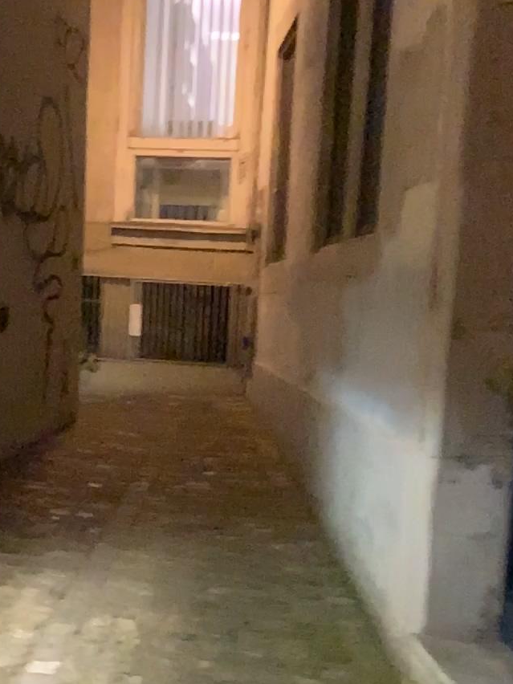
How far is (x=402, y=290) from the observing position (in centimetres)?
413

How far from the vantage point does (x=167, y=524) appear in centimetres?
494

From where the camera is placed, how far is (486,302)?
10.5 feet

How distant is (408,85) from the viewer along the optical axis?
468cm

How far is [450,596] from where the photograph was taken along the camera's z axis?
3256mm

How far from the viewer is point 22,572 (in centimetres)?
420

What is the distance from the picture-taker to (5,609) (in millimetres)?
3815
